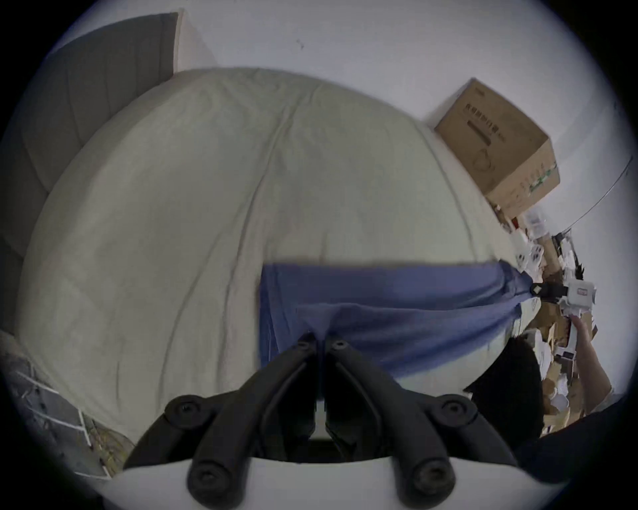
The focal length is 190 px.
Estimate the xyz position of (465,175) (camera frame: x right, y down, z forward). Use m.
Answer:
(0.665, -0.366, 0.639)

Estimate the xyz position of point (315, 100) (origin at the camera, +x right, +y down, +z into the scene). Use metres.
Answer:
(-0.013, -0.479, 0.452)

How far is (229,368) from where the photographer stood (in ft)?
0.476

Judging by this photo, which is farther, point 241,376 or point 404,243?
point 404,243

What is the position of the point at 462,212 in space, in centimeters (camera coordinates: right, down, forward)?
(39.9, -12.0, 41.9)

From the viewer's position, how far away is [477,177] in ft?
2.167

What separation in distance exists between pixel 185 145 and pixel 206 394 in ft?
1.178

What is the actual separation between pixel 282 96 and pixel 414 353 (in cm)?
65.8

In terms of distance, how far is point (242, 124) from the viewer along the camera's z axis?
296 mm

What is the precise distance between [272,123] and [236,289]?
1.110 ft

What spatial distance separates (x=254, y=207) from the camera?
0.223 meters

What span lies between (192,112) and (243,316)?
45.0cm

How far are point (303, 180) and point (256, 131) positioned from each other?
6.06 inches

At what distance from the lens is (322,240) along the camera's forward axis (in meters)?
0.232

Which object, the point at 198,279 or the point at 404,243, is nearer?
the point at 198,279

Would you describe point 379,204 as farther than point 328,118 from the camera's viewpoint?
No

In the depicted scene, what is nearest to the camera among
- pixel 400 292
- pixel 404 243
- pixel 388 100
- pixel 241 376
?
pixel 241 376

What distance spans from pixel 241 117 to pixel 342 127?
240 mm

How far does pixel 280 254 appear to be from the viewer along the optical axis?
0.684ft

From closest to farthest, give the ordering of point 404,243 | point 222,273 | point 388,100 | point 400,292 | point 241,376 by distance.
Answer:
point 241,376 → point 222,273 → point 400,292 → point 404,243 → point 388,100

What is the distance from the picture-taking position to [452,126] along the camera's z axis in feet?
2.468

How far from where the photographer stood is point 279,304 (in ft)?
0.610

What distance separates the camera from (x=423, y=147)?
0.551m
